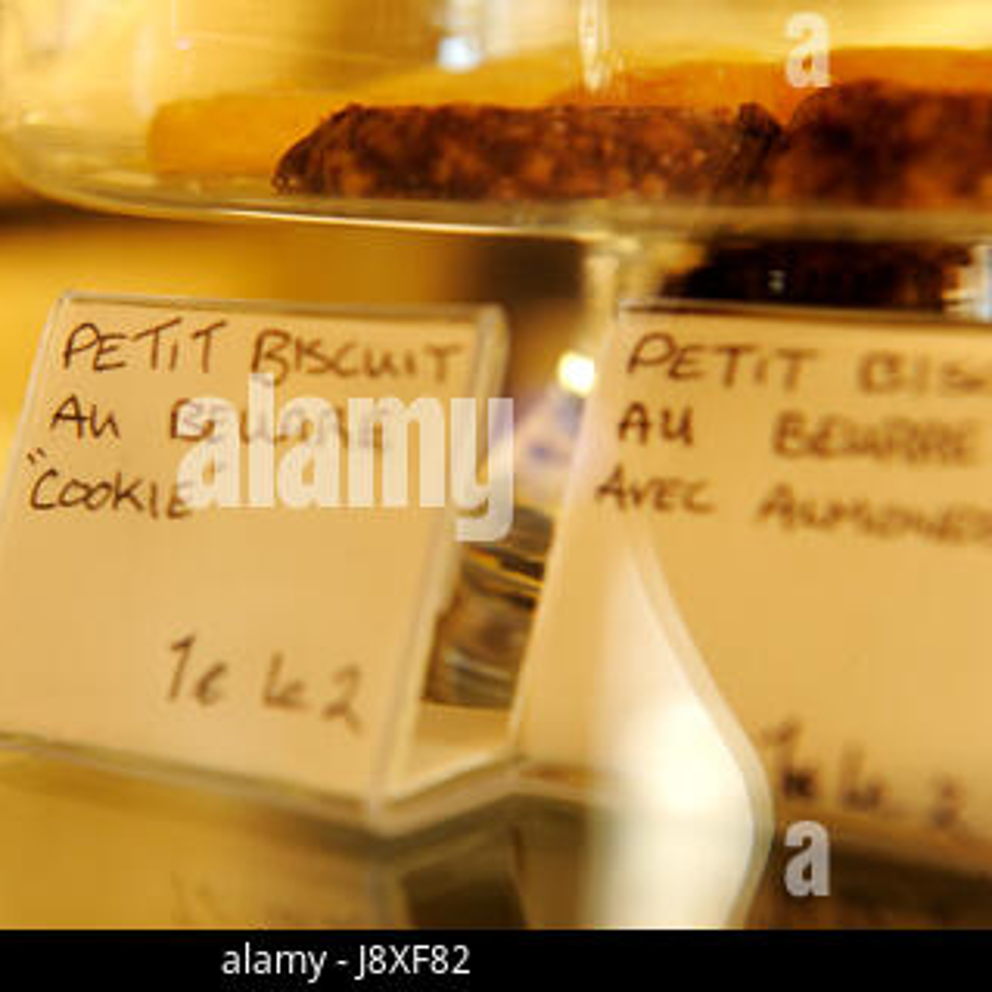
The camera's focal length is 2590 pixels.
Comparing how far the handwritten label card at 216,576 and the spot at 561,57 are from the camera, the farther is the spot at 561,57.
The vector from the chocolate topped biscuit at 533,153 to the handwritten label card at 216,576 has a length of 3.1 in.
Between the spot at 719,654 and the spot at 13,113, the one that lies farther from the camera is the spot at 13,113.
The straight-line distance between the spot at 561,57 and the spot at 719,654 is 5.7 in.
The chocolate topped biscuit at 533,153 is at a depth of 15.0 in.
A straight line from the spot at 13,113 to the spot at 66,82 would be 0.4 in long.
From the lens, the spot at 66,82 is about 17.5 in away.
